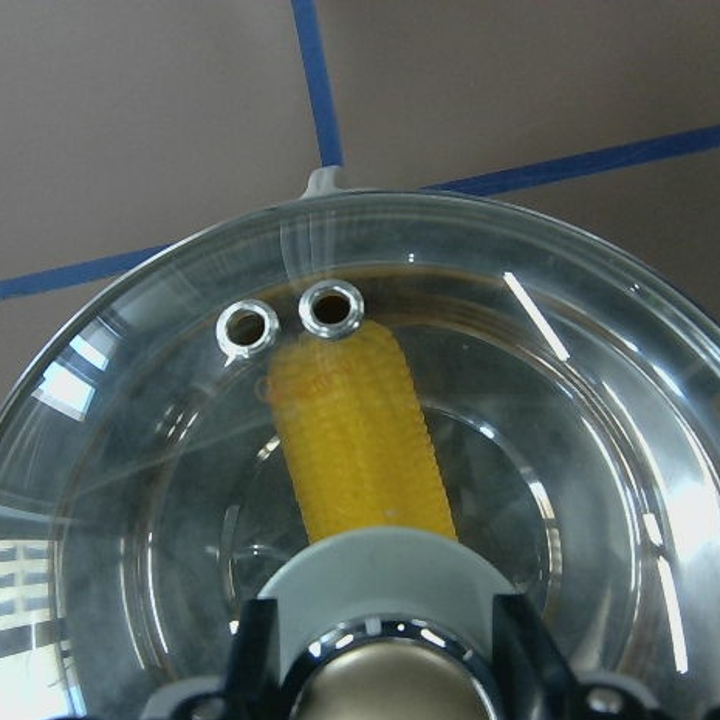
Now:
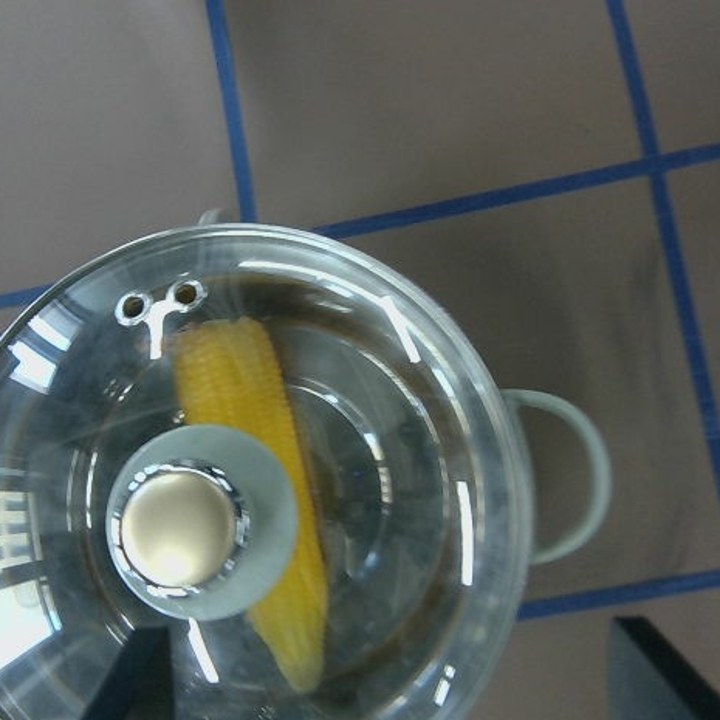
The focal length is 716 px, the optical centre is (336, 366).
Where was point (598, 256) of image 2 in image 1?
out of view
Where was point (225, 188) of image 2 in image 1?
[300, 136]
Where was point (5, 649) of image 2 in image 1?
out of view
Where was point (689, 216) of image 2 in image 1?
out of view
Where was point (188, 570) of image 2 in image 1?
out of view
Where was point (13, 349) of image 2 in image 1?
[47, 386]
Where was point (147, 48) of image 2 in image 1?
out of view
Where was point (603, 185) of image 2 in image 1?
out of view
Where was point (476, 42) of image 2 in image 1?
out of view
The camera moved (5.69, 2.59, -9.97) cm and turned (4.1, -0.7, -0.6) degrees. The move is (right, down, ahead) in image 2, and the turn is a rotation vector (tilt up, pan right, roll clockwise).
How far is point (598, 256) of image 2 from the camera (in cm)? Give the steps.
Match in image 1: out of view, so can't triangulate
Depth by eye ≈ 41.1 cm
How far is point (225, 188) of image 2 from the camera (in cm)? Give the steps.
Match in image 1: (300, 136)
Lens distortion: small
Without the rotation = (300, 136) rotated by (-4.1, 0.7, 0.6) degrees = (311, 191)
Disparity in x = 311 - 225 = 86 px
Pixels from centre = 311 - 336 = -25 px
Depth = (focal length * move right - pixels from centre * move ahead) / disparity = (716 * 5.69 - (-25) * (-9.97)) / 86 = (4074.04 - 249.25) / 86 = 3824.79 / 86 = 44.5 cm
